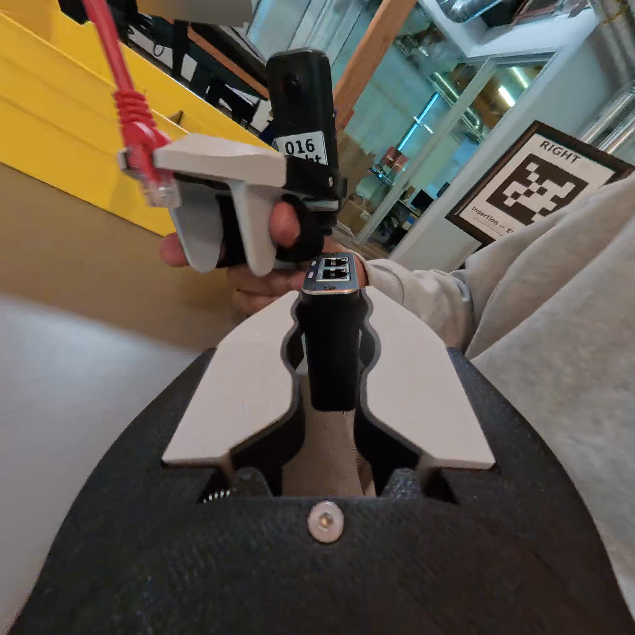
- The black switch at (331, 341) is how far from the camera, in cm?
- 11.9 cm.
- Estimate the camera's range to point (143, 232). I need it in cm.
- 29.3 cm.
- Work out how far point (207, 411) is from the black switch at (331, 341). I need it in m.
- 0.057 m.
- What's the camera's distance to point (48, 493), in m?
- 0.127 m.
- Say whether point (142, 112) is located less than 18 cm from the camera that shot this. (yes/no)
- Yes.
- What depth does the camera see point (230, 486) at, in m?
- 0.067 m.
